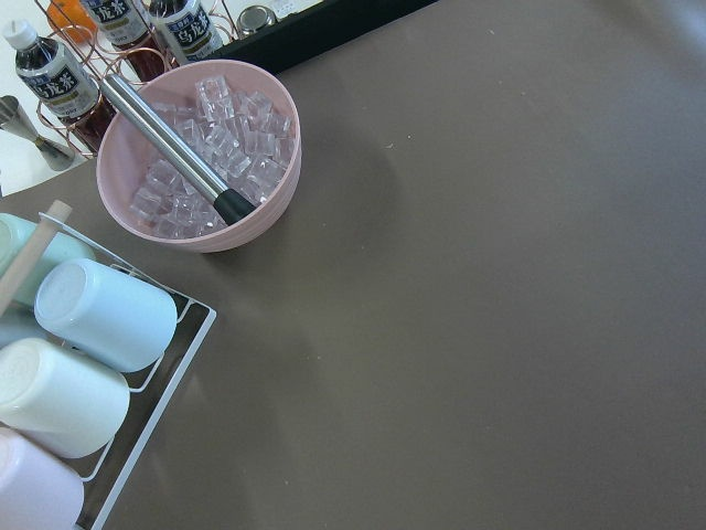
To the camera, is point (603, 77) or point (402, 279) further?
point (603, 77)

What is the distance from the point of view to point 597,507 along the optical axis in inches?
15.99

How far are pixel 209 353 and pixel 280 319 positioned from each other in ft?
0.256

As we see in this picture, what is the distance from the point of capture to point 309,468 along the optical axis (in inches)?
17.77

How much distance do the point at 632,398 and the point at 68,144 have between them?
676 millimetres

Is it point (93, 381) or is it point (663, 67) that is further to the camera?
point (663, 67)

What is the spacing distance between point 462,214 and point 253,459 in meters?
0.306

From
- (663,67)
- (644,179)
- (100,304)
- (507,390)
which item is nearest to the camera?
(100,304)

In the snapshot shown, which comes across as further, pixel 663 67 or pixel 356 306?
pixel 663 67

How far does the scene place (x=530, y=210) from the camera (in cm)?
50.4

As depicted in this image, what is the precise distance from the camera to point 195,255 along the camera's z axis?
1.794ft

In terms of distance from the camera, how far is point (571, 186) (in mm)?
506

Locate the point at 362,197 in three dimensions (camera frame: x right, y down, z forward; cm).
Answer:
(0.9, -7.5, 54.0)

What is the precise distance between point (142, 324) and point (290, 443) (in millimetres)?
168

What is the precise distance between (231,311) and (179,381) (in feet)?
0.271

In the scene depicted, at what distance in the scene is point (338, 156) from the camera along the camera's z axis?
56.3 cm

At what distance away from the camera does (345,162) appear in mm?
558

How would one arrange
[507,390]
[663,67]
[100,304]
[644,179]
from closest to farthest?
[100,304]
[507,390]
[644,179]
[663,67]

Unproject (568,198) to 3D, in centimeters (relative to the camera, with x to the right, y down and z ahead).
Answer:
(21.1, -6.8, 50.3)

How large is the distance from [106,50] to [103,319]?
47.9 centimetres

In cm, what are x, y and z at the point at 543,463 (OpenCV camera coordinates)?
(15.7, 16.1, 42.3)

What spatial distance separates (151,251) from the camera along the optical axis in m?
0.558

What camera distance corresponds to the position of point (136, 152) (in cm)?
51.7
